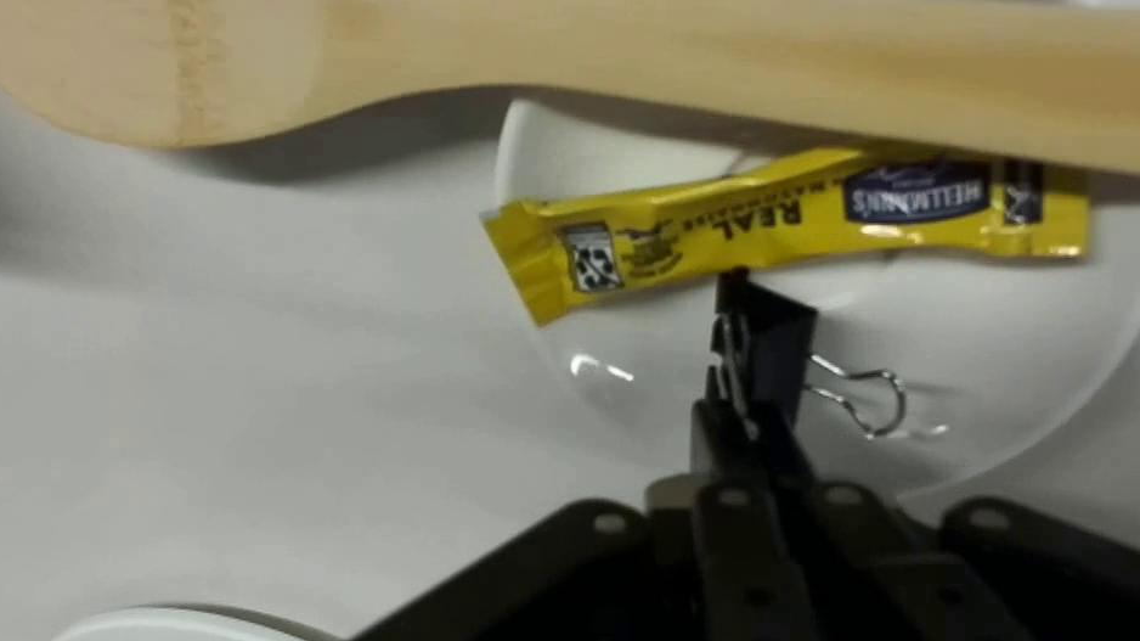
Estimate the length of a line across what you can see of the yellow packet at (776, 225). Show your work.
Physical span ~ 10.4 cm
Edge pixels: (502, 260), (1083, 186)
Span in pixels = sqrt((1083 - 502)**2 + (260 - 186)**2) = 586 px
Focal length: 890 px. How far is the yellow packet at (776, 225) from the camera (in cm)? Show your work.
Distance = focal length * physical span / span in pixels = 890 * 10.4 / 586 = 15.8 cm
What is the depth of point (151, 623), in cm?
29.4
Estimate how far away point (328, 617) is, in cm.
29.8
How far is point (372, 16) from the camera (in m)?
0.156
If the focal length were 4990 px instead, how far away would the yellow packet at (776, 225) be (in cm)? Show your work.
Distance = focal length * physical span / span in pixels = 4990 * 10.4 / 586 = 88.6 cm
